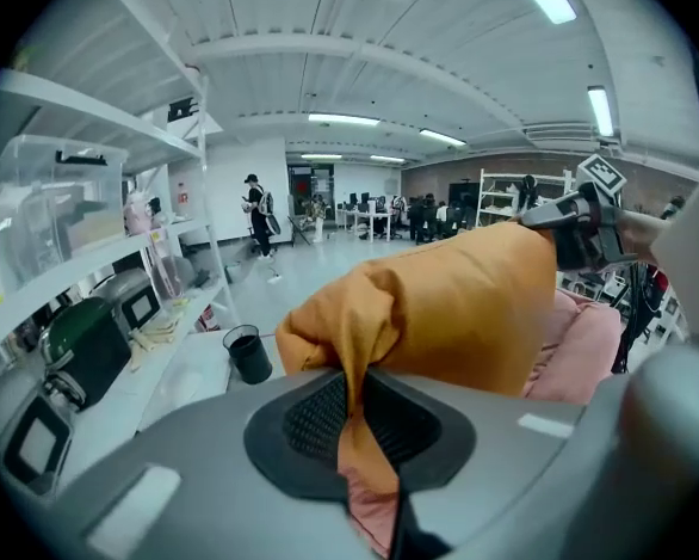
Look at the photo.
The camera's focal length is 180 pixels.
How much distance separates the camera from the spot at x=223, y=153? ~326.1 centimetres
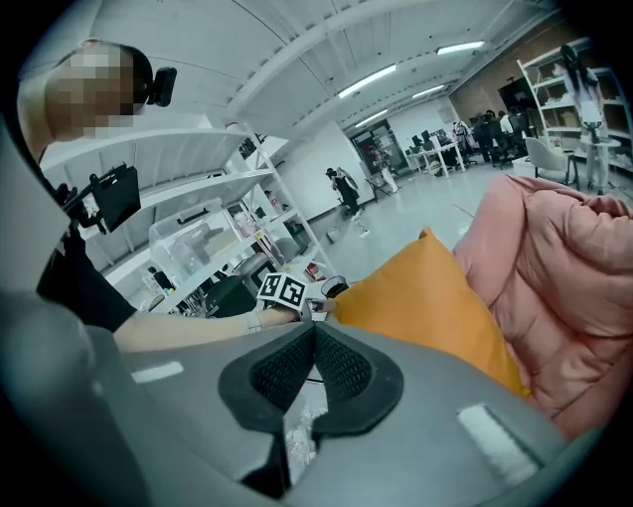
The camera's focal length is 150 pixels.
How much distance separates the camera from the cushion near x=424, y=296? ~29.0 centimetres
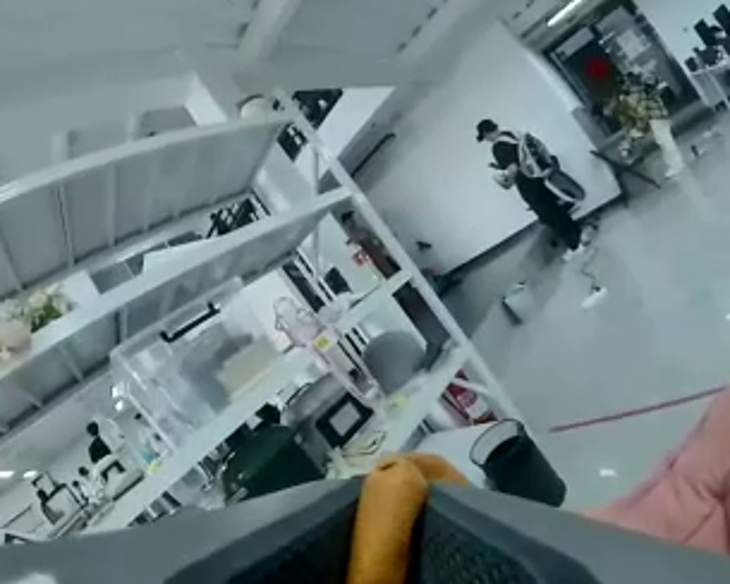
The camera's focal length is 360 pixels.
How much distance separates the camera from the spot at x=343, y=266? ~165.7 centimetres
